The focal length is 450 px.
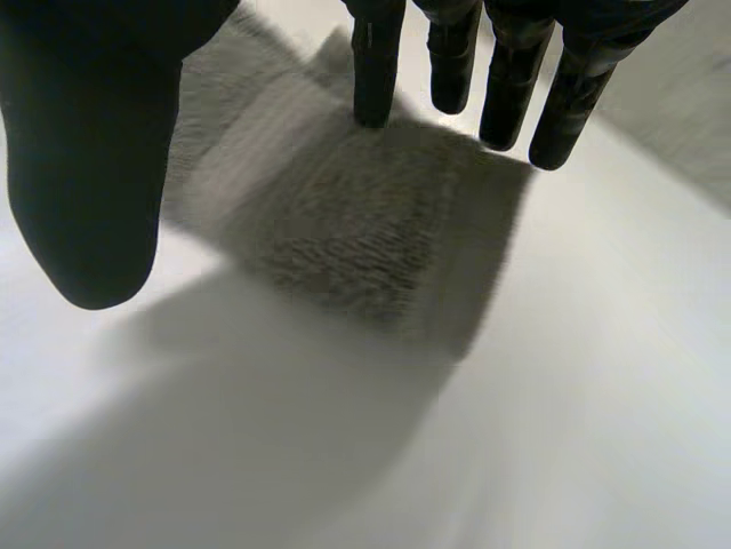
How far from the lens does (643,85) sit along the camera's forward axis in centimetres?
49.6

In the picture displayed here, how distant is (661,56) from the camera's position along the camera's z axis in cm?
47.7

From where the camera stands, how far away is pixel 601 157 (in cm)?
46.0

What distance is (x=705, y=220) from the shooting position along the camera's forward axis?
45.8 cm

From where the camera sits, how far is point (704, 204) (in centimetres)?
49.3

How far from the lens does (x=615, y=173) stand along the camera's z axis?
1.467 ft
